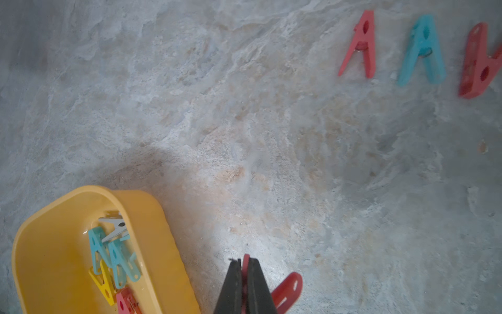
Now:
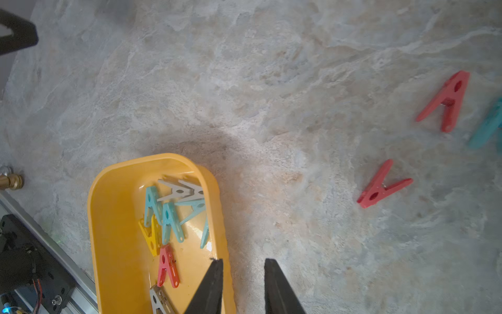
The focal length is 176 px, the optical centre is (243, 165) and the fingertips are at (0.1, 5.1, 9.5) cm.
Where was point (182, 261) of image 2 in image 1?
[144, 302]
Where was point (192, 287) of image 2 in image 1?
out of view
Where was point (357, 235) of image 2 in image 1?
[316, 215]
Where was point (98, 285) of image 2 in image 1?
out of view
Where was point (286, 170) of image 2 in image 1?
[226, 168]
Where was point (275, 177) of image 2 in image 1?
[218, 179]
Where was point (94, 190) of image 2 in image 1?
[17, 251]
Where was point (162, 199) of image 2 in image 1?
[107, 238]
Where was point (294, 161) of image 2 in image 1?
[232, 155]
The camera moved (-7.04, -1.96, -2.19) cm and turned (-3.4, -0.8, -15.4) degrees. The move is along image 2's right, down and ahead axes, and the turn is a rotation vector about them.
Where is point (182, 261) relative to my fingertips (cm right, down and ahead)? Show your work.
Match in image 1: (144, 302)
Lens distortion: small
Corrected for the turn = (144, 302) rotated by (3.4, 0.8, 15.4) degrees = (121, 256)
Parallax in x = 121 − 182 = -61 px
Pixels from centre = 121 − 243 = -122 px
Depth = (focal length × move right − pixels from centre × move ahead) ÷ parallax = (176 × (-7.04) − (-122) × (-2.19)) ÷ (-61) = (-1239.04 − 267.18) ÷ (-61) = -1506.22 ÷ (-61) = 24.7 cm
Right of the camera ≈ -8.5 cm
Down from the camera ≈ 12.5 cm
From the fingertips = (right, down, depth) − fingertips = (-8.5, 12.5, 24.7) − (0.1, 5.1, 9.5) = (-8.6, 7.4, 15.2) cm
Is that point where the fingertips would close? no
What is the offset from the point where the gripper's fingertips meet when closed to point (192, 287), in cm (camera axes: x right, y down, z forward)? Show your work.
Match in image 1: out of view, so can't triangulate
Estimated depth ≈ 25.2 cm
Right of the camera ≈ -7.3 cm
Down from the camera ≈ 16.2 cm
From the fingertips = (right, down, depth) − fingertips = (-7.3, 16.2, 25.2) − (0.1, 5.1, 9.5) = (-7.4, 11.1, 15.7) cm
Is that point where the fingertips would close? no
